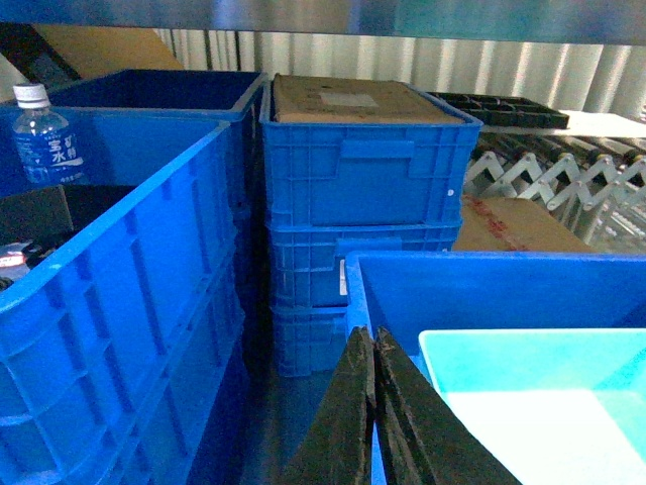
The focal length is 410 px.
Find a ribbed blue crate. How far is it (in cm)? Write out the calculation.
Pixel: (335, 174)
Edges: (265, 157), (467, 162)
Apparent span = √((467 − 265)² + (162 − 157)²) = 202 px
Physical span ≈ 29.9 cm
Depth = focal length × physical span ÷ apparent span = 410 × 29.9 ÷ 202 = 60.7 cm
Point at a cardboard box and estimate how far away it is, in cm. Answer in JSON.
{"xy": [306, 100], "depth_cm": 68.4}
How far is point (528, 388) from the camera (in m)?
0.54
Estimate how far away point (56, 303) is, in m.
0.22
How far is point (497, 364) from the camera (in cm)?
51.4
